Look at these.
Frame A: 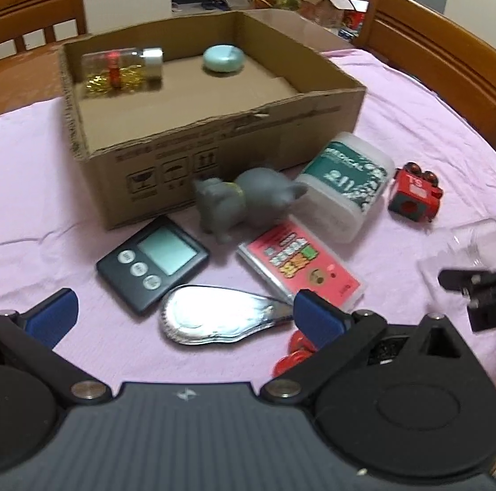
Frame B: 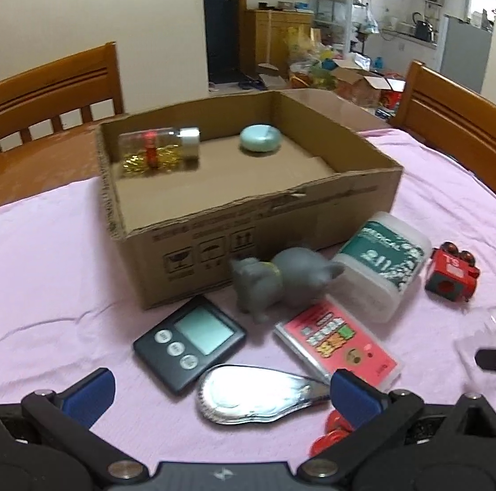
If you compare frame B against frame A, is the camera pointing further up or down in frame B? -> up
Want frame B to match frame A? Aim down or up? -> down
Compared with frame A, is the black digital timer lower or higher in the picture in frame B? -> lower
